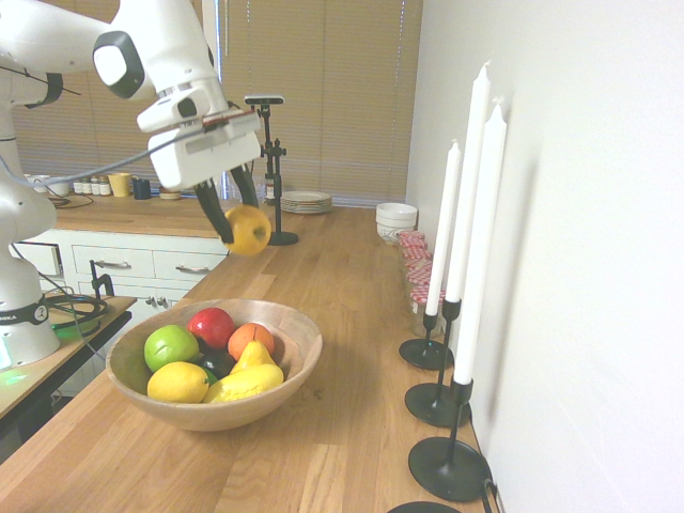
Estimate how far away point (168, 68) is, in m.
0.54
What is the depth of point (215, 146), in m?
0.60
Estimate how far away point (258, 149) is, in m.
0.69
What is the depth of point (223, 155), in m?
0.61
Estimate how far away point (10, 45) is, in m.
0.67
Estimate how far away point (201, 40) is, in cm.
55.7
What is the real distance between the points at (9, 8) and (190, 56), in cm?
36.0
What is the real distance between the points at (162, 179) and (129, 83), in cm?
15.3
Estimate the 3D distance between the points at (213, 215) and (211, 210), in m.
0.009
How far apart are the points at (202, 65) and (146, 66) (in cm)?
7.4
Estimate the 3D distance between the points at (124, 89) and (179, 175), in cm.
17.1
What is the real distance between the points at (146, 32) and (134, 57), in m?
0.04
